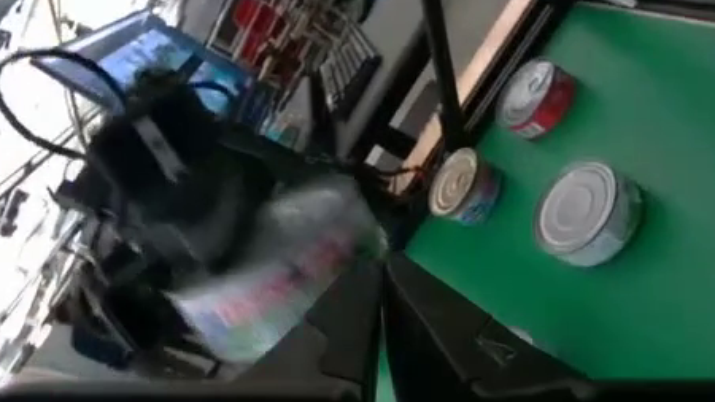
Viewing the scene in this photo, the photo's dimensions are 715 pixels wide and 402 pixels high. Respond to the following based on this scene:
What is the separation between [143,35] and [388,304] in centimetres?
138.8

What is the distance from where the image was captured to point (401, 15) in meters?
1.051

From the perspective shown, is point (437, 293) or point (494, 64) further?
point (494, 64)

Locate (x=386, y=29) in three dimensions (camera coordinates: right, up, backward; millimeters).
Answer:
(61, 366, -1088)

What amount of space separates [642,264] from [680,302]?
0.142 feet

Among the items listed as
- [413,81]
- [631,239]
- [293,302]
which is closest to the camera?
[293,302]

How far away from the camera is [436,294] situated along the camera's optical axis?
84mm

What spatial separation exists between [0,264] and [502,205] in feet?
15.152

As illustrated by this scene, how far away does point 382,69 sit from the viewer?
3.249 ft

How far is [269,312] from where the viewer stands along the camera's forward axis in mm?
211

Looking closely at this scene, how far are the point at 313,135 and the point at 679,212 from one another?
28.75 inches

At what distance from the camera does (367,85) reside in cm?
101.2

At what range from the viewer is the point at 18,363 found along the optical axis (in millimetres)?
4070

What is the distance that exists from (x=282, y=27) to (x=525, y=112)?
3251mm

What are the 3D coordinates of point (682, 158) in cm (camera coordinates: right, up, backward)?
(24.0, 3.2, -38.9)

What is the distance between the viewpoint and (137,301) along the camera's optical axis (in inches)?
11.42

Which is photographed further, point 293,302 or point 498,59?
point 498,59

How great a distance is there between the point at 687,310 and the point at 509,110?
11.58 inches

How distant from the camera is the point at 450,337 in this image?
0.227 feet

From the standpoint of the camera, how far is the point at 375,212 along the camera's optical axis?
728 millimetres

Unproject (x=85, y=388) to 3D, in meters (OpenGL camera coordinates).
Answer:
(-0.018, -0.013, -0.034)

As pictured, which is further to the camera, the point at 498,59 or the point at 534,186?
the point at 498,59

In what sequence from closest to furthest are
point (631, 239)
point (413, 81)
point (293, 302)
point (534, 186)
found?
point (293, 302) < point (631, 239) < point (534, 186) < point (413, 81)
